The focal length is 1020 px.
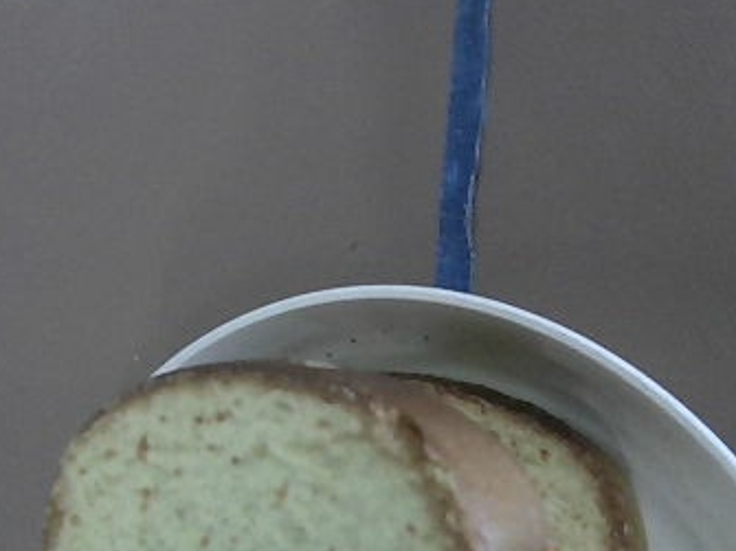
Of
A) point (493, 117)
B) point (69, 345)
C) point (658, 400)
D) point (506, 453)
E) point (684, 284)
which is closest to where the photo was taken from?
point (506, 453)

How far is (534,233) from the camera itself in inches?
9.49

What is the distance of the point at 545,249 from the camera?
23.9 cm

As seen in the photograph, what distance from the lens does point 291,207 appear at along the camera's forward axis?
27.2cm

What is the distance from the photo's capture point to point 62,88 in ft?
1.03

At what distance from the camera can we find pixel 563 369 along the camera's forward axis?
0.21 meters

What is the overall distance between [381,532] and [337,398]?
0.74 inches

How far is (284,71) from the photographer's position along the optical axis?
0.28m

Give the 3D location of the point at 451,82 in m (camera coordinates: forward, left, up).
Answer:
(0.255, -0.021, 0.048)

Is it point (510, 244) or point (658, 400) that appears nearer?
point (658, 400)

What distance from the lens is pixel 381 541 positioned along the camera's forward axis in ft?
0.44

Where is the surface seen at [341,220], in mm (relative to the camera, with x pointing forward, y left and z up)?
(264, 7, 14)

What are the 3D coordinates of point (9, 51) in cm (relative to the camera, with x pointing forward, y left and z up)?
(32.6, 11.5, 7.2)

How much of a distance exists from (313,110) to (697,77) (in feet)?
0.32

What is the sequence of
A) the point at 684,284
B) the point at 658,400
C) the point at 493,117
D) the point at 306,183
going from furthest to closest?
the point at 306,183 > the point at 493,117 > the point at 684,284 > the point at 658,400

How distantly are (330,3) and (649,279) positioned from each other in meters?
0.11

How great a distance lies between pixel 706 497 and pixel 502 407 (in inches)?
1.74

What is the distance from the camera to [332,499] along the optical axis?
137 mm

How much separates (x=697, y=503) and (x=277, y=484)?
0.10 m

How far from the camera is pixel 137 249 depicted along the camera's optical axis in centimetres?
29.4

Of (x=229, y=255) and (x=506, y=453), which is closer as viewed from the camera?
(x=506, y=453)
